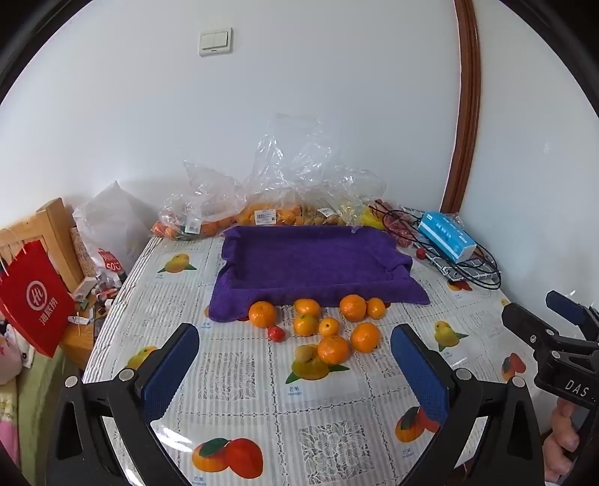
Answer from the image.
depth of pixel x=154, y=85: 0.41 m
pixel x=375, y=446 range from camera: 0.19 m
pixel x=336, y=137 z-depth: 0.58 m
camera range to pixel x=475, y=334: 0.32 m
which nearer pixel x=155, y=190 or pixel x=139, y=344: pixel x=139, y=344
